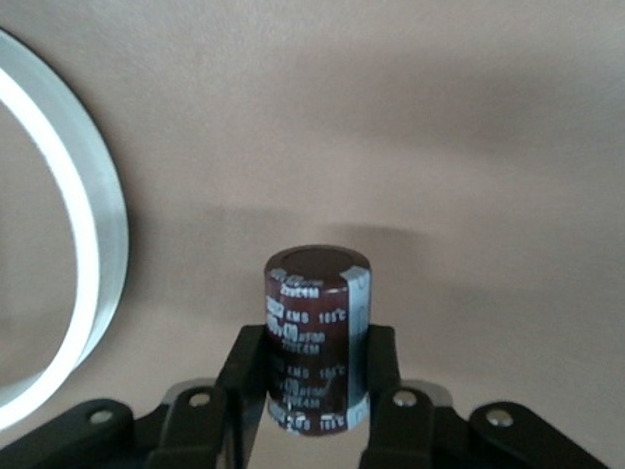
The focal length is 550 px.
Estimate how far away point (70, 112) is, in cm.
18.4
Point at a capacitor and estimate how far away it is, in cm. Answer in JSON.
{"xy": [314, 338], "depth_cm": 14.2}
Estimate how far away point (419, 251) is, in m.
0.198
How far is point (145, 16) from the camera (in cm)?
18.5
